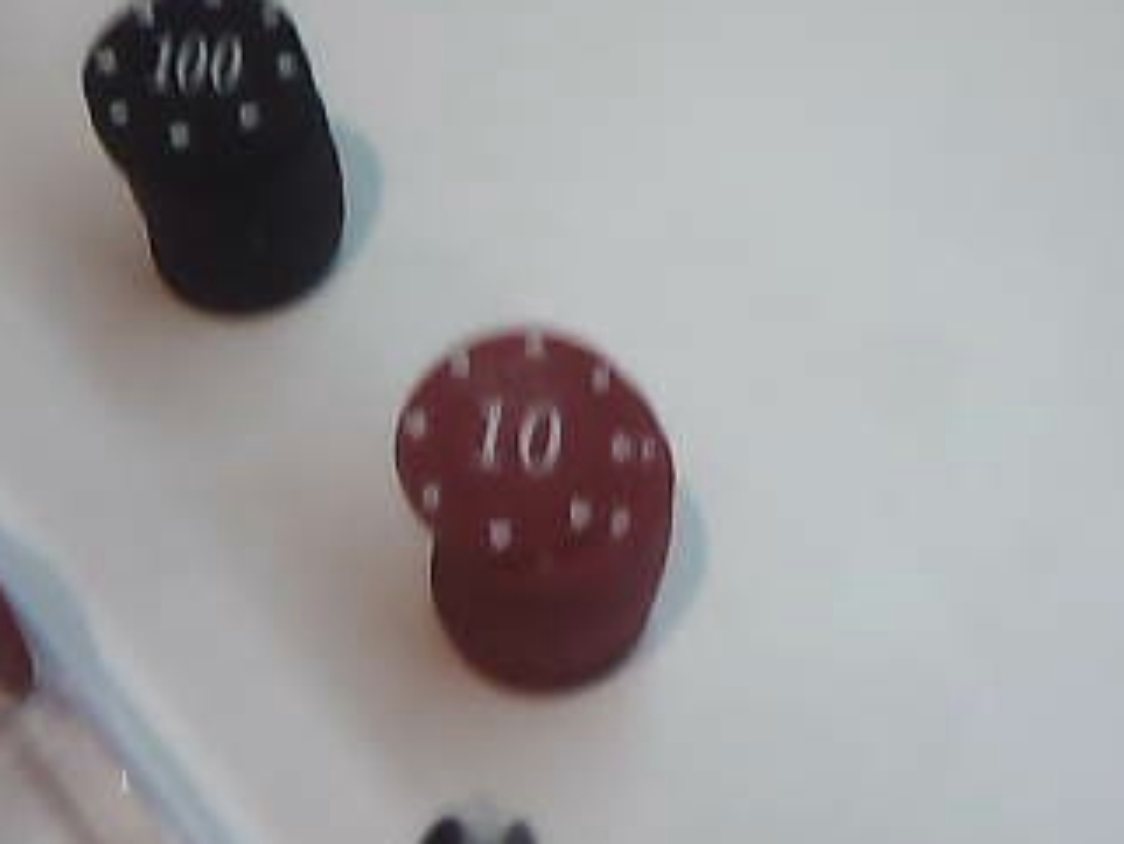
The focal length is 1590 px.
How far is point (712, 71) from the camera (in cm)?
35.1
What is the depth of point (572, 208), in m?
0.332
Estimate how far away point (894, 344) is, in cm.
31.3
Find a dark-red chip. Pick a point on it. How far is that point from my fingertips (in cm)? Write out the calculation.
Where the fingertips would meet: at (480, 825), depth ≈ 9.6 cm
Dark-red chip: at (533, 457), depth ≈ 24.3 cm
Forward = object depth − fingertip depth = 24.3 − 9.6 = 14.7 cm
Right of the fingertips ≈ -0.6 cm
Down from the fingertips ≈ 0.1 cm
Distance = √(forward² + right² + down²) = √(14.7² + (-0.6)² + 0.1²) = 14.7 cm
